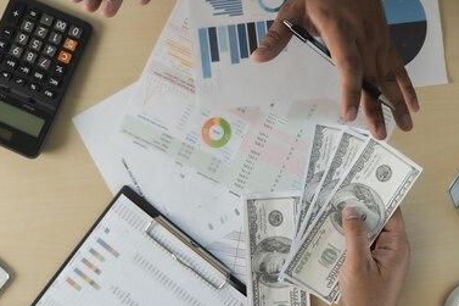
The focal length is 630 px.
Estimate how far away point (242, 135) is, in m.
0.849
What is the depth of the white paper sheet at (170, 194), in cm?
84.6
